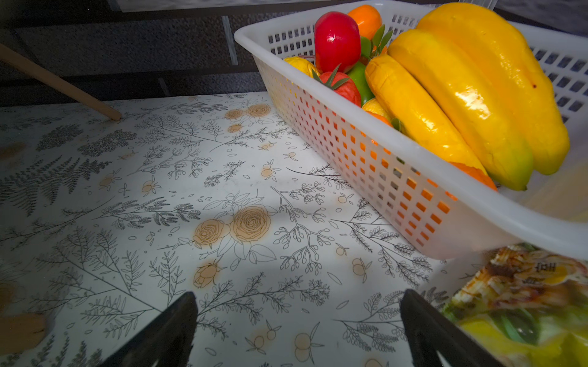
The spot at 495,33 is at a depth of 167 millimetres.
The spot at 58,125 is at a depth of 339 millimetres.
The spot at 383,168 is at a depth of 144 millimetres.
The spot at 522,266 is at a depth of 139 millimetres.
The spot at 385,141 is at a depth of 112 millimetres.
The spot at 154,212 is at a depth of 216 millimetres.
